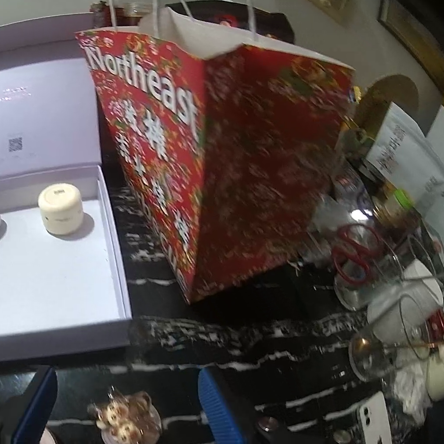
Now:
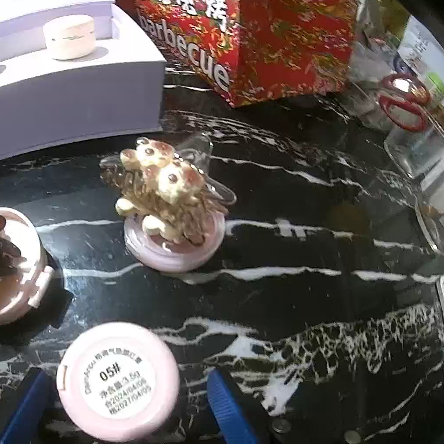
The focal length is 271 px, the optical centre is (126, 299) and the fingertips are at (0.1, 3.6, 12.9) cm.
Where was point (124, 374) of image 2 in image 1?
out of view
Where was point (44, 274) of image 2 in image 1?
out of view
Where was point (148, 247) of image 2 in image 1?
out of view
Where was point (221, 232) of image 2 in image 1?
[159, 429]
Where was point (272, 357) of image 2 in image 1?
out of view
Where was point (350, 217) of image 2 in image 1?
[269, 389]
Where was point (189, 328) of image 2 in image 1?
out of view
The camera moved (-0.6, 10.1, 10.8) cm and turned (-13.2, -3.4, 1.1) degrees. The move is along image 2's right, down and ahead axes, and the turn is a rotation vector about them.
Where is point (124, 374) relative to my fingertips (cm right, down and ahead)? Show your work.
In image 1: out of view, so can't triangulate
Depth ≈ 10.0 cm
Right of the camera = (x - centre x) * depth / focal length = (124 - 126) * 10.0 / 271 = -0.1 cm
Down from the camera = (y - centre y) * depth / focal length = (374 - 299) * 10.0 / 271 = 2.8 cm
Offset = (right, down, depth) - fingertips = (-0.1, 2.8, 10.0) - (0.1, 3.6, 12.9) = (-0.2, -0.8, -2.9) cm
Between the fingers? maybe
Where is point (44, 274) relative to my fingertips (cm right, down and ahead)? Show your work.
In image 1: out of view, so can't triangulate
Depth ≈ 11.5 cm
Right of the camera = (x - centre x) * depth / focal length = (44 - 126) * 11.5 / 271 = -3.5 cm
Down from the camera = (y - centre y) * depth / focal length = (274 - 299) * 11.5 / 271 = -1.1 cm
Offset = (right, down, depth) - fingertips = (-3.5, -1.1, 11.5) - (0.1, 3.6, 12.9) = (-3.6, -4.7, -1.4) cm
Between the fingers? no
